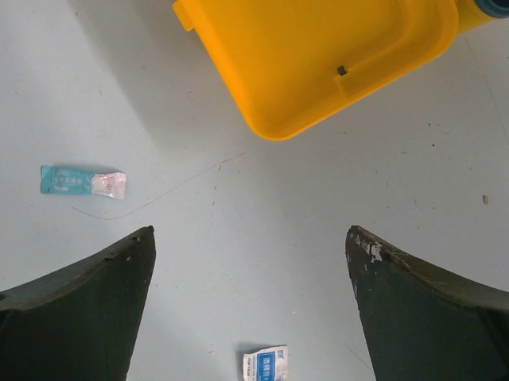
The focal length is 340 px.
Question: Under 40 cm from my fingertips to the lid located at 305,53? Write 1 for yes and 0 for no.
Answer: 1

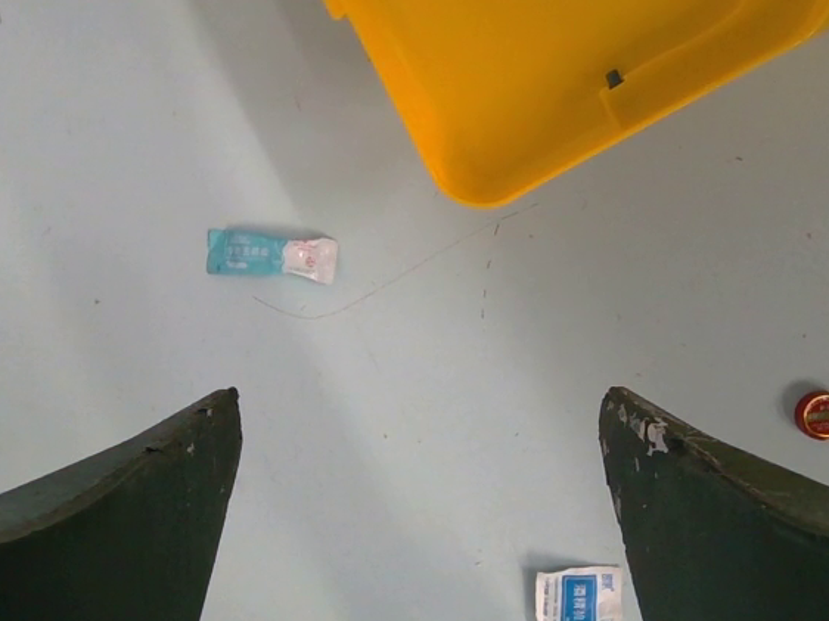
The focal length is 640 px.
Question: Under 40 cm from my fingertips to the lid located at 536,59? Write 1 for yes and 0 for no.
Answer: 1

